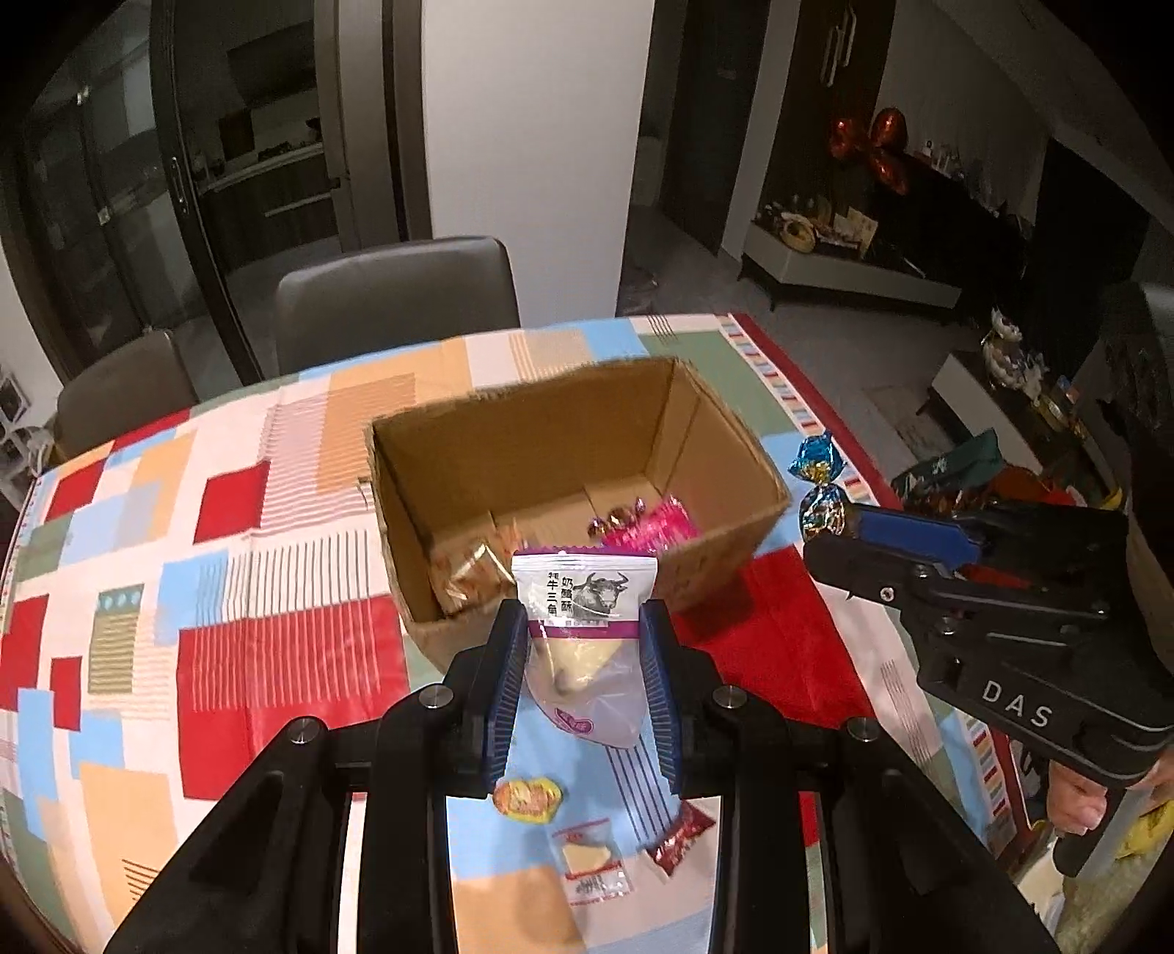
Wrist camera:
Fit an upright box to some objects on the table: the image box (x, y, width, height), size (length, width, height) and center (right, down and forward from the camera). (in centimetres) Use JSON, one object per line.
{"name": "red wrapped candy", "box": [646, 801, 69, 76], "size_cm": [5.3, 3.0, 1.8], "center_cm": [6.5, 25.4, 23.8]}

